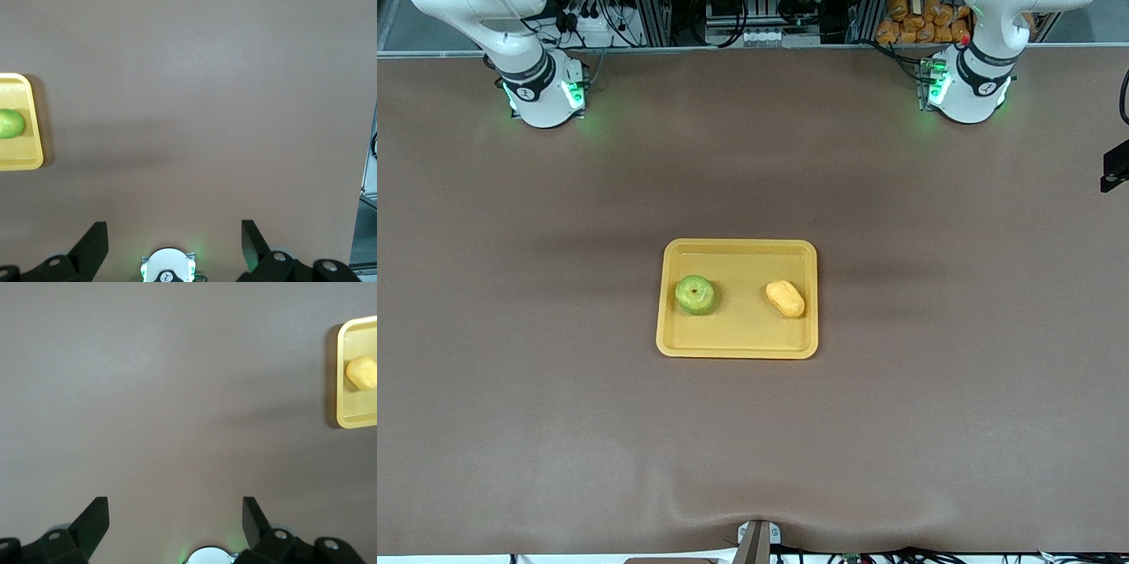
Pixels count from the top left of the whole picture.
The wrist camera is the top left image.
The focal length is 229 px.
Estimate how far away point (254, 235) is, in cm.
12.5
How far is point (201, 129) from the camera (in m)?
0.69
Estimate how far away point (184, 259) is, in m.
0.76
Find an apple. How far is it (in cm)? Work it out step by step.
Pixel: (11, 123)
Edges: (12, 109), (12, 137)
Apparent size = 137 - 109 = 28 px
Actual size ≈ 7.1 cm
Depth = focal length * actual size / apparent size = 229 * 7.1 / 28 = 58.1 cm
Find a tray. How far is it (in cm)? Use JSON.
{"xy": [23, 158], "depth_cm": 66.0}
